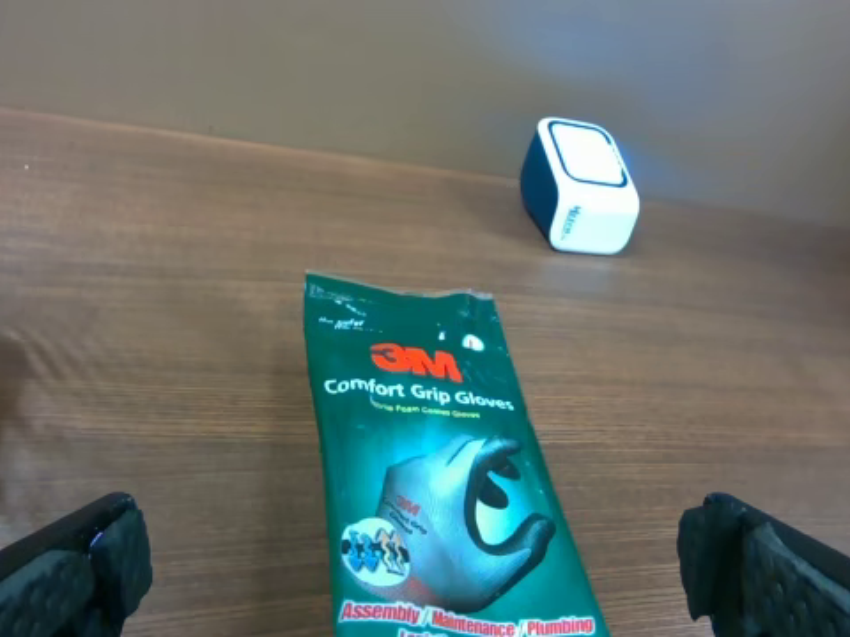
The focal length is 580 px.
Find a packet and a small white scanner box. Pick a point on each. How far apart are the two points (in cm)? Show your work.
Packet: at (454, 554), depth: about 24.9 cm
Small white scanner box: at (576, 184), depth: about 52.5 cm
Difference in the image plane: about 25.9 cm
Depth difference = 52.5 - 24.9 = 27.6 cm
Total distance = sqrt(difference in the image plane^2 + depth difference^2) = sqrt(25.9^2 + 27.6^2) = 37.8 cm
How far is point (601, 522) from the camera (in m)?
0.313
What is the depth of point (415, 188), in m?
0.586
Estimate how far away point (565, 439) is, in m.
0.356
